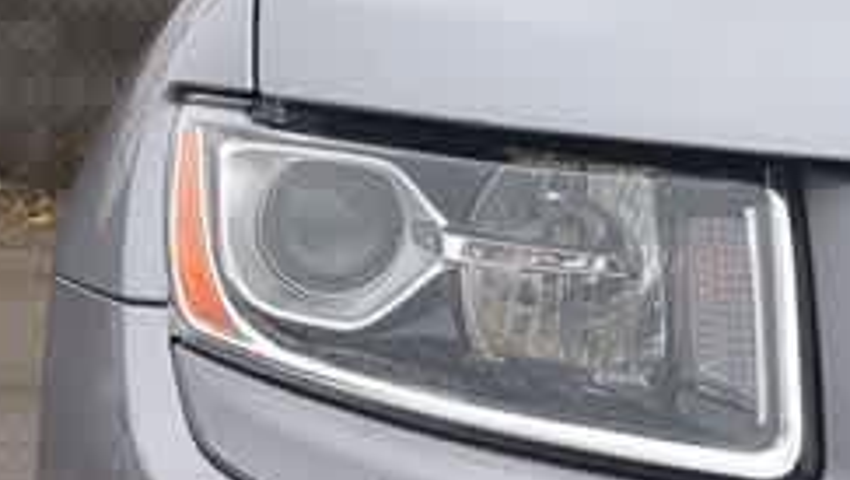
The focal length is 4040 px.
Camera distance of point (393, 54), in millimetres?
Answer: 2444 mm
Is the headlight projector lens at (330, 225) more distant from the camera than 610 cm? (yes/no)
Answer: no
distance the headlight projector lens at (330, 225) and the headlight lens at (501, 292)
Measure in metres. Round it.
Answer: 0.13 m
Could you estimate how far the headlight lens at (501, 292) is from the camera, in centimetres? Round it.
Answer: 240 cm
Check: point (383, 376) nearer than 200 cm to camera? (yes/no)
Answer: no
